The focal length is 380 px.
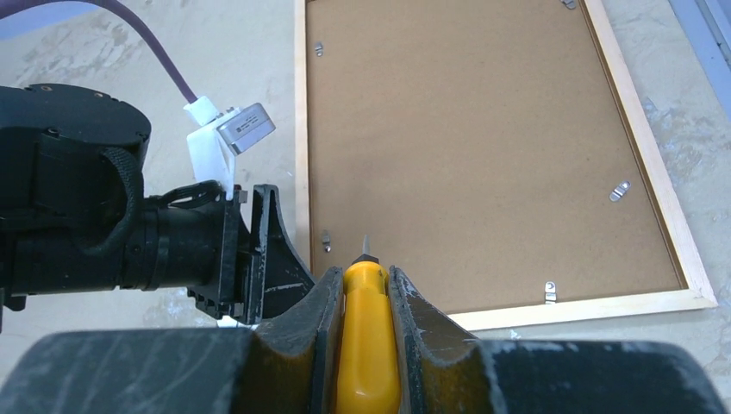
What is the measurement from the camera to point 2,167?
16.4 cm

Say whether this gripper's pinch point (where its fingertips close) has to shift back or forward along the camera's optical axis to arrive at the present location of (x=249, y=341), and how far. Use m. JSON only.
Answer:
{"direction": "back", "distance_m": 0.114}

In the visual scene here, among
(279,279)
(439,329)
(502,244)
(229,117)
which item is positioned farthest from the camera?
(502,244)

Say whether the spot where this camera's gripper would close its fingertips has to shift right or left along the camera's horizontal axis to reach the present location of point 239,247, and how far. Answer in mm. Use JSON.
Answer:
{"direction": "left", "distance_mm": 95}

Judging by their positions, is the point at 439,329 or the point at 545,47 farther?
the point at 545,47

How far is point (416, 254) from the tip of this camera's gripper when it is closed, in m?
0.210

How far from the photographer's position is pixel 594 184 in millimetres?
332

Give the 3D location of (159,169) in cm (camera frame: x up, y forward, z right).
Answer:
(5.4, 47.1, -27.1)

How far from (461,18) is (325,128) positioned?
0.198m

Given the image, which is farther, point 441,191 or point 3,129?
point 441,191

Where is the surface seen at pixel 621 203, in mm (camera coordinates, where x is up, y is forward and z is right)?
(7, 323, 217)

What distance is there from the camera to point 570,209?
33.1 centimetres

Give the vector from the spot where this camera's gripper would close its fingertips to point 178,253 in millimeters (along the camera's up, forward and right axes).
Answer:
(-1, 98, -126)

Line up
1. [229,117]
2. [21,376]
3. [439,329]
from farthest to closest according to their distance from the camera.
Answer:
[229,117] > [439,329] > [21,376]

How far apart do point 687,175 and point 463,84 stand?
218 mm

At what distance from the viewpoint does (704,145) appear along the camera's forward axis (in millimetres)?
327

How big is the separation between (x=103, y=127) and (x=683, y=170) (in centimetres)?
43.1

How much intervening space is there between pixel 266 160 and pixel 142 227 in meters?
0.212

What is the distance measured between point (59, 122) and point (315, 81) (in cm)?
30.0

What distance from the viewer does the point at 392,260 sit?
35.8 centimetres

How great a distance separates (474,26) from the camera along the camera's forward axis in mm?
412

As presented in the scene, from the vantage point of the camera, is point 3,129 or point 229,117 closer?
point 3,129

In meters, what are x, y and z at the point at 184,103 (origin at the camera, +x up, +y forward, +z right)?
(0.145, 0.494, -0.250)

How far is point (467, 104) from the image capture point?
384mm

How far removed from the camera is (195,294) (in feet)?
0.948

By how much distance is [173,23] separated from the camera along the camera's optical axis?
55.2cm

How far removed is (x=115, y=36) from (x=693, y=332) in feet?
2.636
